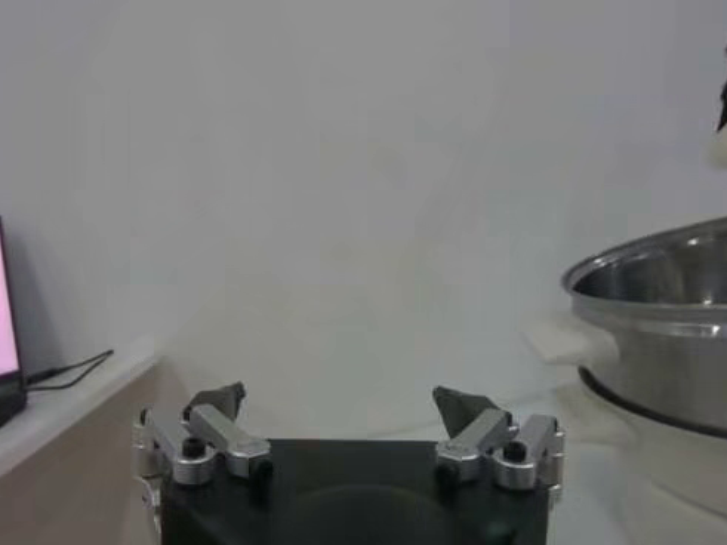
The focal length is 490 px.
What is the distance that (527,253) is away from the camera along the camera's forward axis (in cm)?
66.4

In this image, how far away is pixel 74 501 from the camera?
0.720 m

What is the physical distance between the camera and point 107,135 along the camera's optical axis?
2.146 feet

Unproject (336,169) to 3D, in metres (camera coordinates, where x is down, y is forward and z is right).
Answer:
(-0.138, 0.655, -0.037)

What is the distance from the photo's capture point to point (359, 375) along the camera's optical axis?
27.12 inches

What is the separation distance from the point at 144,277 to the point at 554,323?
55.0 cm

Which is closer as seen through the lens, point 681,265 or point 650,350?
point 650,350

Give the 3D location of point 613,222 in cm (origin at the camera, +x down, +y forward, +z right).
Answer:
(-6.4, 65.7, 32.2)

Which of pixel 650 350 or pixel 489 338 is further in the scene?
pixel 489 338

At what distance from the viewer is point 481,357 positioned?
26.86 inches

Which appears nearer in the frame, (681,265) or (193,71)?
(681,265)

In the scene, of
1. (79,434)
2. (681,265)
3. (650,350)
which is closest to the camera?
(650,350)

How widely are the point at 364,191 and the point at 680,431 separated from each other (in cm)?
45.6

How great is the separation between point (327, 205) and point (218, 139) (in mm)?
175

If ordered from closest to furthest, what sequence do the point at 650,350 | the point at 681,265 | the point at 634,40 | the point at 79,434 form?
the point at 650,350, the point at 681,265, the point at 634,40, the point at 79,434

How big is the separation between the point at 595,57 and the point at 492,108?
13.8 cm

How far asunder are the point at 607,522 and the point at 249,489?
0.427 meters

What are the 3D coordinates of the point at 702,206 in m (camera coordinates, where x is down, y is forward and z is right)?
(-0.083, 0.652, 0.428)

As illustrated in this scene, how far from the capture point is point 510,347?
68.0 centimetres

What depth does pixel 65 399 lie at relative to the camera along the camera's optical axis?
0.519 metres

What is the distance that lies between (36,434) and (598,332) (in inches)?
18.61

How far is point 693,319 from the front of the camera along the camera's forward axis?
0.267 metres

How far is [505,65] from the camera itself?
2.084 ft
